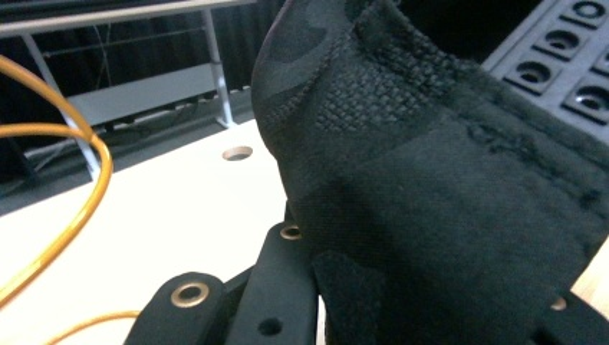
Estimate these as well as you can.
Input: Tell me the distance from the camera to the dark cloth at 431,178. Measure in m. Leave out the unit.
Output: 0.06
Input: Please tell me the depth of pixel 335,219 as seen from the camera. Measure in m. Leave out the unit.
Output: 0.07
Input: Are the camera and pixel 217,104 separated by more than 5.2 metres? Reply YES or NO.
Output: NO
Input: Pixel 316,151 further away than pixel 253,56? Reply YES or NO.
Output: NO
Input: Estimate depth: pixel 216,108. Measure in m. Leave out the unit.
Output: 2.19
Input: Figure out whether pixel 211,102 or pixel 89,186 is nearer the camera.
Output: pixel 89,186
